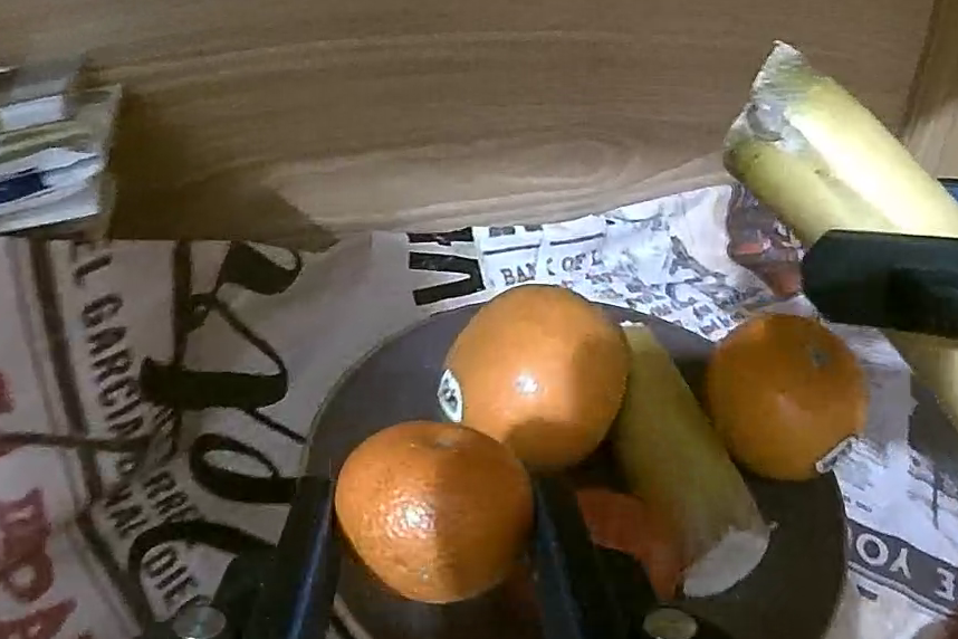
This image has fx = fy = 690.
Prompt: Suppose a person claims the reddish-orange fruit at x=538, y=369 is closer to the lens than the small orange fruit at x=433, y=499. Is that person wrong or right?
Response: wrong

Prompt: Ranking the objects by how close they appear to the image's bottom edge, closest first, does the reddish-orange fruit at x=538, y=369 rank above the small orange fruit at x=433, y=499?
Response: no

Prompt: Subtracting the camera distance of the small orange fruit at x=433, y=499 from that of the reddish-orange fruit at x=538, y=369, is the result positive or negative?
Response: positive

